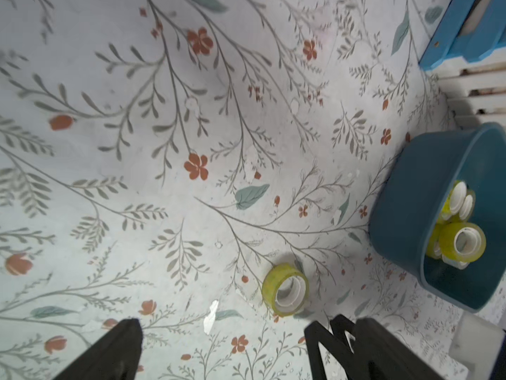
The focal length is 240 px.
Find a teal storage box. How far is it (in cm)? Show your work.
Location: (435, 148)
Endpoints: (418, 280), (497, 123)
Span in pixels = √((497 - 418)² + (280 - 123)²) = 176 px
Real span ≈ 16.1 cm
Depth = focal length × real span / span in pixels = 240 × 16.1 / 176 = 22.0 cm
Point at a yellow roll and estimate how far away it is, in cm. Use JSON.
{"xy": [461, 236], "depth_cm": 31.7}
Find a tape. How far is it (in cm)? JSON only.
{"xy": [285, 288], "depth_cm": 23.5}
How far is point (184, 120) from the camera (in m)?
0.16
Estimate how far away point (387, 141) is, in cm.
26.2
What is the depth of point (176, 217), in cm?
17.2
